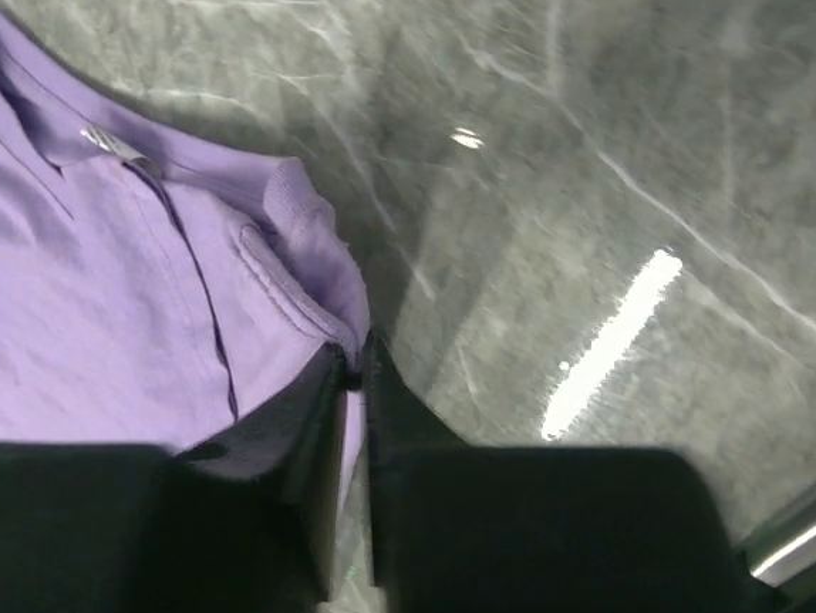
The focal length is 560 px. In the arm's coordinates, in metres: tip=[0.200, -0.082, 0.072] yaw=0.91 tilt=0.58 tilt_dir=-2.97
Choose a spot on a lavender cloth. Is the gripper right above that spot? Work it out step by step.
Lavender cloth: at (61, 296)
Spot straight below the gripper: (440, 251)
Offset right in the image ≈ -0.210 m
Offset up in the image ≈ -0.064 m
Image right, in the arm's axes = (cos(yaw), sin(yaw)) = (cos(0.91), sin(0.91)) = (0.614, 0.790)
Image up, in the arm's axes = (-sin(yaw), cos(yaw)) = (-0.790, 0.614)
Move = offset right * image right + offset up * image up = -0.210 * (0.614, 0.790) + (-0.064) * (-0.790, 0.614) = (-0.078, -0.205) m
Goal = tip + move = (0.200, -0.082) + (-0.078, -0.205) = (0.122, -0.287) m
Distance to move = sqrt((-0.078)^2 + (-0.205)^2) = 0.219 m
Lined up (within 0.02 m)? 0.219 >= 0.02, so no
